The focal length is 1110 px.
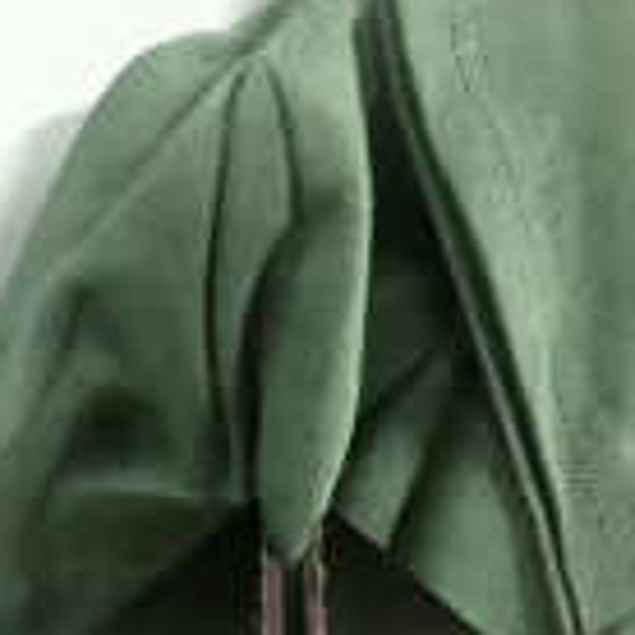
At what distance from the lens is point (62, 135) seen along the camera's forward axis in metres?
0.171

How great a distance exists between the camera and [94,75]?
0.170 meters

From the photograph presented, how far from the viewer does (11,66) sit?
15.9 centimetres

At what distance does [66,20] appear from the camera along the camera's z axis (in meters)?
0.162

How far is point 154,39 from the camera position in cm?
17.6

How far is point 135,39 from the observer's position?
17.3cm

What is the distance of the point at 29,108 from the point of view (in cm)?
16.5
